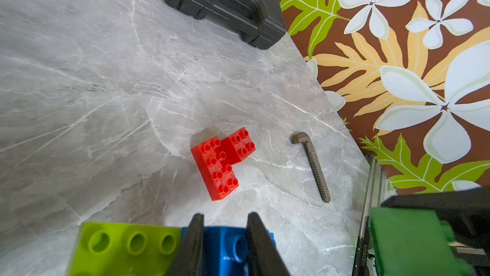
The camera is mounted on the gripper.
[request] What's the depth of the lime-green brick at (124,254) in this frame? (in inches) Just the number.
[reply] 3.2
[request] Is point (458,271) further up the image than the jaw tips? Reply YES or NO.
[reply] NO
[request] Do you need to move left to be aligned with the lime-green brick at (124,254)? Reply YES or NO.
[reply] YES
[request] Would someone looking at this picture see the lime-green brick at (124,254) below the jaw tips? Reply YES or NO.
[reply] YES
